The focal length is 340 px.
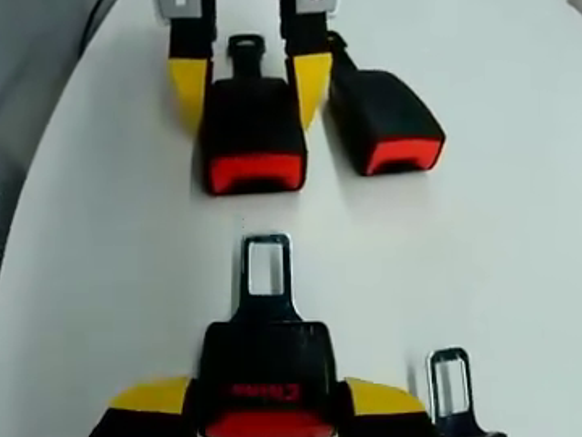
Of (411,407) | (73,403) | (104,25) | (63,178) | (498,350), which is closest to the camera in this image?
(411,407)

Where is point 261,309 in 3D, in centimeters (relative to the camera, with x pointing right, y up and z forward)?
(-1.2, -3.9, 14.4)

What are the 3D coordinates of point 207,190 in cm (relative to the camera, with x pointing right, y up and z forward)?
(-4.4, 1.5, 18.0)

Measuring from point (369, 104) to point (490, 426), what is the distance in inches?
7.27

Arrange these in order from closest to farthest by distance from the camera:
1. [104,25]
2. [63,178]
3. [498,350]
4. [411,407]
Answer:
[411,407]
[498,350]
[63,178]
[104,25]

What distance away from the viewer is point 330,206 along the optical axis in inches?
7.18

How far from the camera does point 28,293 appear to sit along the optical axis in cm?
13.9

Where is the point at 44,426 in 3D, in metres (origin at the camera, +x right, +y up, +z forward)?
(-0.112, -0.099, 0.108)

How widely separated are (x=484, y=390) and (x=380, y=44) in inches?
11.00

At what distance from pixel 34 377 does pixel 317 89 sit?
0.216 meters

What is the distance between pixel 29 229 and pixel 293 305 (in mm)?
156

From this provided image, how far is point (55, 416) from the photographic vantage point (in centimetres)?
11.2

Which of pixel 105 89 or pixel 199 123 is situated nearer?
pixel 199 123

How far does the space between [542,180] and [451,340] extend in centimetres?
15.8

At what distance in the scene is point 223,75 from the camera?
23.3 cm

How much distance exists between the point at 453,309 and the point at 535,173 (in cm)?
14.5

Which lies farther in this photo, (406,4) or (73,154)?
(406,4)

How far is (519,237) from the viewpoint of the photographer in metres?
0.184

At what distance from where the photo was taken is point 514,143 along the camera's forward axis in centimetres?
22.9

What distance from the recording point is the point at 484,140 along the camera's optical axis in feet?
0.739

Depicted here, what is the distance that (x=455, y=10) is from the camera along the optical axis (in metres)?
0.358

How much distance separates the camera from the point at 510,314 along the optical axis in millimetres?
158

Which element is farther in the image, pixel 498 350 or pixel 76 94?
pixel 76 94
